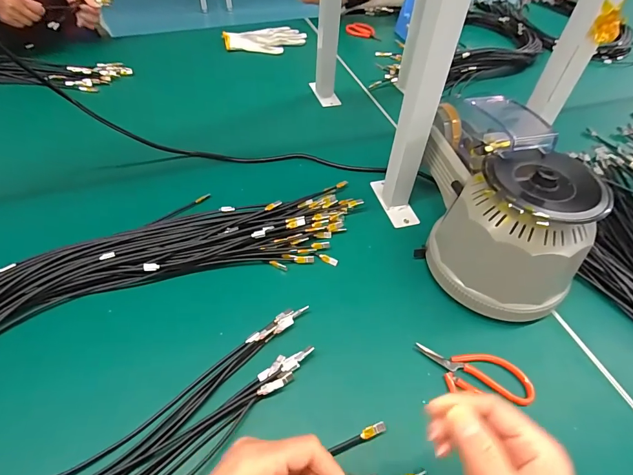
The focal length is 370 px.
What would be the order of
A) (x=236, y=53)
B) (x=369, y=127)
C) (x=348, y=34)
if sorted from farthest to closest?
(x=348, y=34)
(x=236, y=53)
(x=369, y=127)

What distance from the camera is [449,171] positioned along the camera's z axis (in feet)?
1.51

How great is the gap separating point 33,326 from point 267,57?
738 millimetres

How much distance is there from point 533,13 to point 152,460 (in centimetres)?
147.3

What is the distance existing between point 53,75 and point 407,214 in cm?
78.0

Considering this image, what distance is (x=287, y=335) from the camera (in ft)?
1.31

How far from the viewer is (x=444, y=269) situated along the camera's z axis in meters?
0.43

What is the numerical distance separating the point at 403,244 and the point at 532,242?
0.546 feet

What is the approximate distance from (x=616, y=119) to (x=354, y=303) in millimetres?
703

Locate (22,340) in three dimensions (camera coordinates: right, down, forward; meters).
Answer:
(-0.322, 0.113, 0.402)

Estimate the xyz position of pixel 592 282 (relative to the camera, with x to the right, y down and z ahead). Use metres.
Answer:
(0.338, 0.055, 0.448)

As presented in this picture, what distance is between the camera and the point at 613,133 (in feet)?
2.29

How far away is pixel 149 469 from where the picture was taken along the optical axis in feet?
1.04

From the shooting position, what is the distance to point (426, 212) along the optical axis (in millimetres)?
530

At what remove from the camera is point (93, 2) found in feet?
2.80

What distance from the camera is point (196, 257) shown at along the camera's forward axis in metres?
0.44

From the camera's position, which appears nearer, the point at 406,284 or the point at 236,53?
the point at 406,284

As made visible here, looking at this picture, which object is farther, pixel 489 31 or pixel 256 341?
pixel 489 31

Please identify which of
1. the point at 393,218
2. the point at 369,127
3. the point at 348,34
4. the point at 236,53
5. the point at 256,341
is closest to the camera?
the point at 256,341

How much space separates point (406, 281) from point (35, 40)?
1113mm

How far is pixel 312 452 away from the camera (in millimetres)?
235

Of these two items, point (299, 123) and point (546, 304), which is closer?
point (546, 304)

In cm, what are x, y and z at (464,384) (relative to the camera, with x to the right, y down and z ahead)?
(14.6, 14.6, 36.3)
